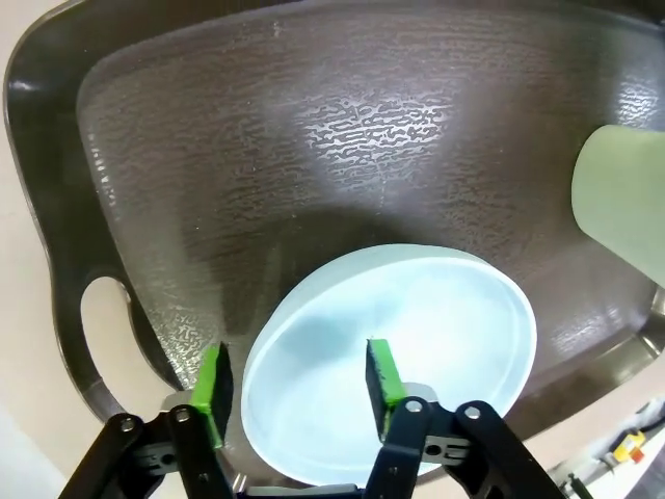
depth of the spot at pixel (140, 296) 152 millimetres
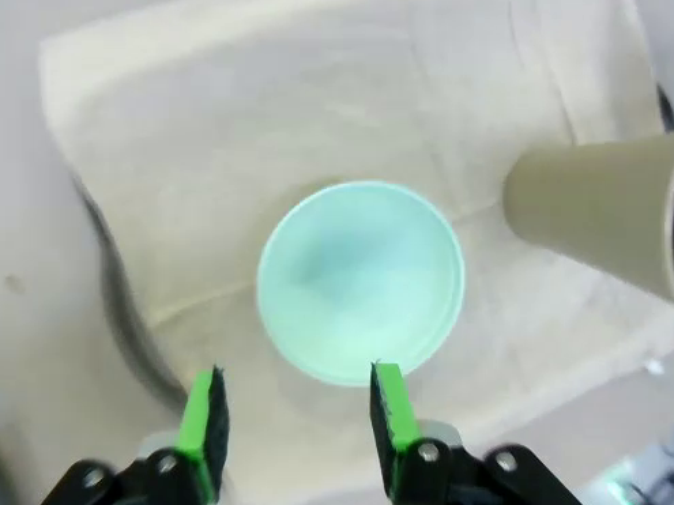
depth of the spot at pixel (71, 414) 302 millimetres
